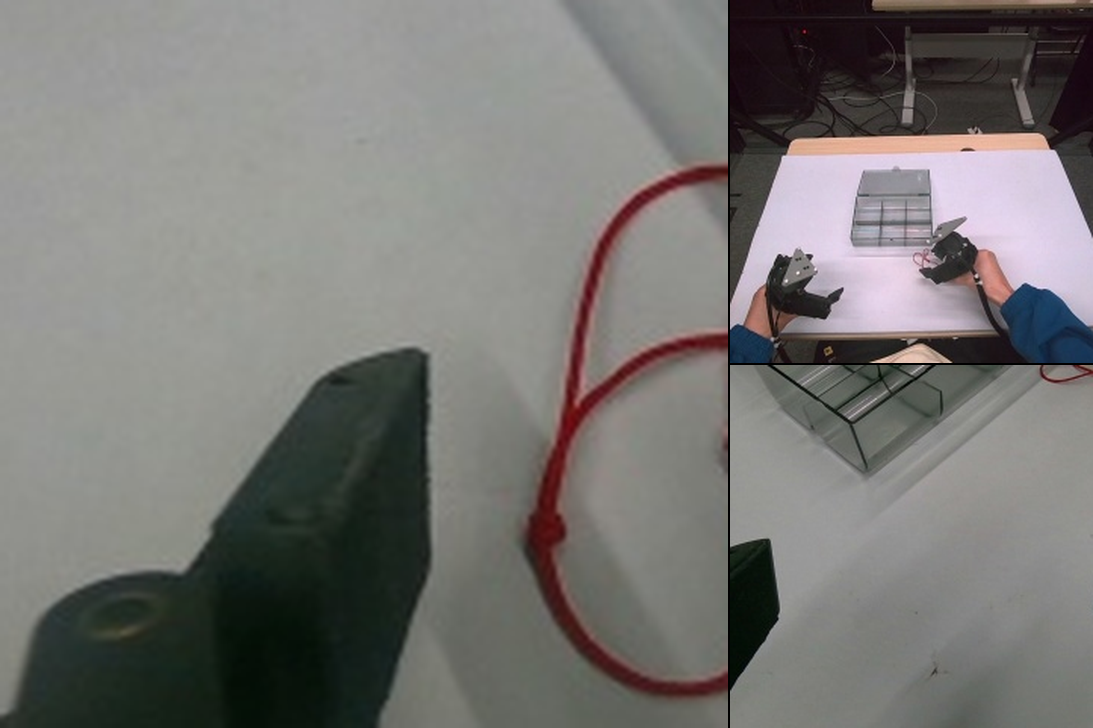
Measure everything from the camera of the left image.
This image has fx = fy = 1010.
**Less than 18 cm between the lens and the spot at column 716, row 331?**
yes

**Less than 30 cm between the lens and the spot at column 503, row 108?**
yes

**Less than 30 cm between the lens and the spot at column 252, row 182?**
yes

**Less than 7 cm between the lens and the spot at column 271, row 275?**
no

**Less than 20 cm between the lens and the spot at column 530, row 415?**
yes

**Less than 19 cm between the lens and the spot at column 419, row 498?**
yes

